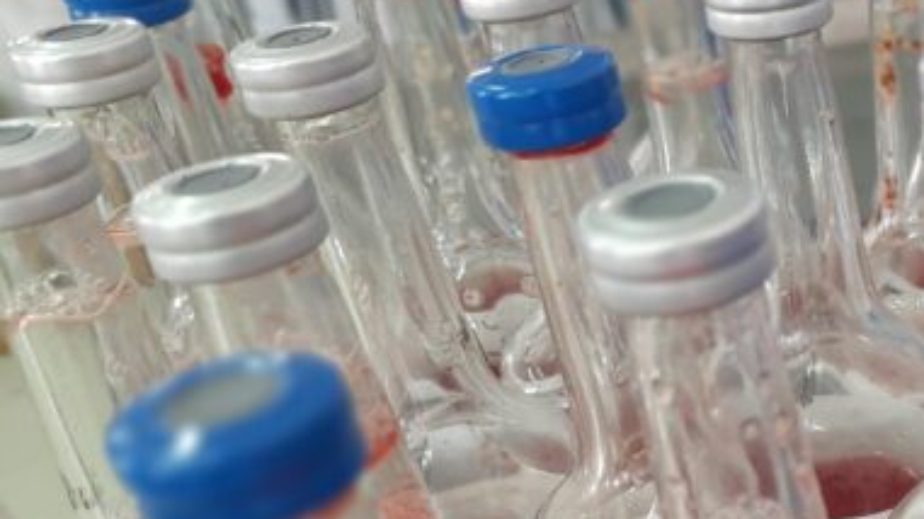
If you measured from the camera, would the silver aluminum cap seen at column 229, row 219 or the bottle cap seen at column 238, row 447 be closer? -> The bottle cap.
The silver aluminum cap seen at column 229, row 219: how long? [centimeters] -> Roughly 2.1 cm.
